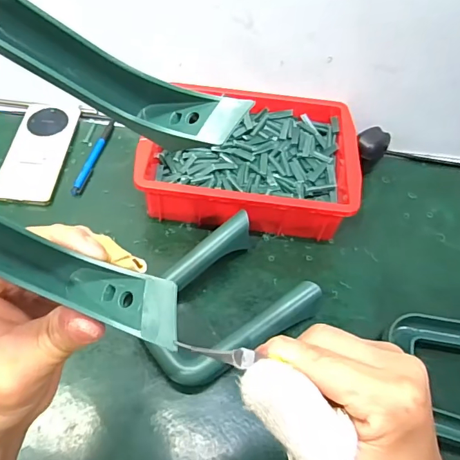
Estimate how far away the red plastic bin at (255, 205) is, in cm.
54.7
